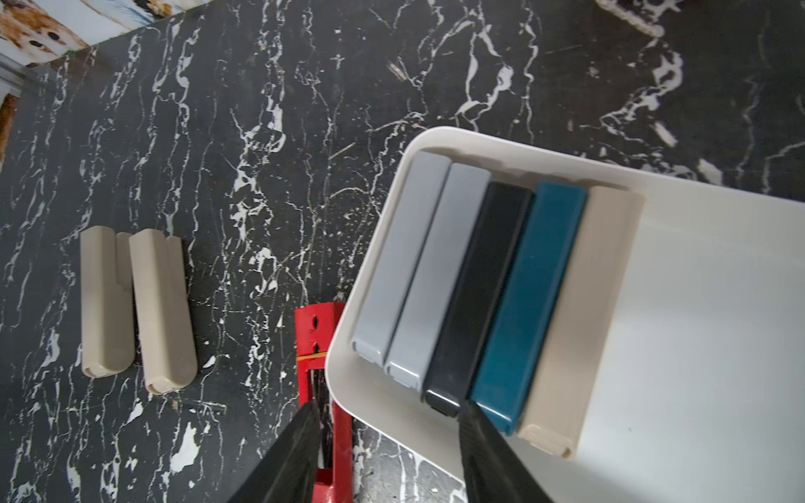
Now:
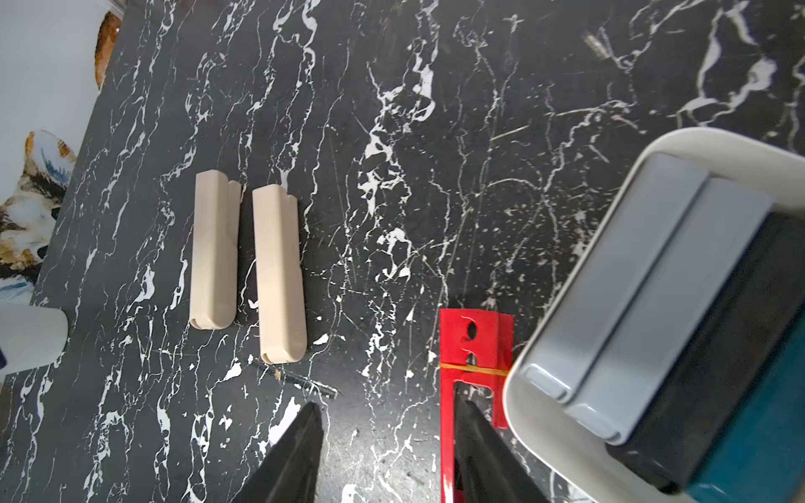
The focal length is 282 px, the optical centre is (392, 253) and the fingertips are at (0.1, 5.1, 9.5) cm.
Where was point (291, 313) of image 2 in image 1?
[173, 343]
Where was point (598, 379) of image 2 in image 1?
[398, 339]
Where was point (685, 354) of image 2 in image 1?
[451, 305]
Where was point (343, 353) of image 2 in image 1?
[229, 370]
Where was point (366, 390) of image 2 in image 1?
[249, 399]
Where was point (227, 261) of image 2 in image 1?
[119, 307]
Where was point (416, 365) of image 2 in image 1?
[288, 365]
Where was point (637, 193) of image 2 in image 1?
[407, 184]
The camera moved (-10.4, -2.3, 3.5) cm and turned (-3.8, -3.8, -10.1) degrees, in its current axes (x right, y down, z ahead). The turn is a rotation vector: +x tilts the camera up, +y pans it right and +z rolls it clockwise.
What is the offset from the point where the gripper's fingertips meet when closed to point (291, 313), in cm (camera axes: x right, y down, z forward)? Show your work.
Same point in image 1: (173, 343)
Lens distortion: small
With the camera's turn undone = (173, 343) rotated by (3.8, 3.8, 10.1) degrees = (194, 284)
Parallax in x = 194 − 291 = -97 px
Pixels from centre = 194 − 392 = -198 px
Depth = (focal length × move right − pixels from centre × move ahead) ÷ parallax = (282 × (-10.4) − (-198) × 3.5) ÷ (-97) = (-2932.8 − (-693)) ÷ (-97) = -2239.8 ÷ (-97) = 23.1 cm
Right of the camera ≈ -8.2 cm
Down from the camera ≈ 4.6 cm
Offset = (right, down, depth) − fingertips = (-8.2, 4.6, 23.1) − (0.1, 5.1, 9.5) = (-8.3, -0.5, 13.6) cm
Would the fingertips close on that exact spot? no
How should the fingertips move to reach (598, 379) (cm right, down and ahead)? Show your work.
Same point in image 1: (398, 339)
Lens distortion: small
With the camera's turn undone = (398, 339) rotated by (3.8, 3.8, 10.1) degrees = (403, 321)
Parallax in x = 403 − 598 = -195 px
Pixels from centre = 403 − 392 = 11 px
Depth = (focal length × move right − pixels from centre × move ahead) ÷ parallax = (282 × (-10.4) − 11 × 3.5) ÷ (-195) = (-2932.8 − 38.5) ÷ (-195) = -2971.3 ÷ (-195) = 15.2 cm
Right of the camera ≈ 11.1 cm
Down from the camera ≈ 6.4 cm
Offset = (right, down, depth) − fingertips = (11.1, 6.4, 15.2) − (0.1, 5.1, 9.5) = (11.0, 1.3, 5.7) cm
Would the fingertips close on that exact spot? no
